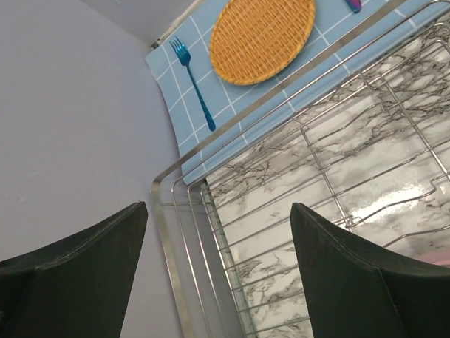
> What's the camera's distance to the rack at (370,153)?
Approximately 34.2 cm.
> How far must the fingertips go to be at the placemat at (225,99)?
Approximately 35.4 cm.
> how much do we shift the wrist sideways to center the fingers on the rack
Right by 17.3 cm.
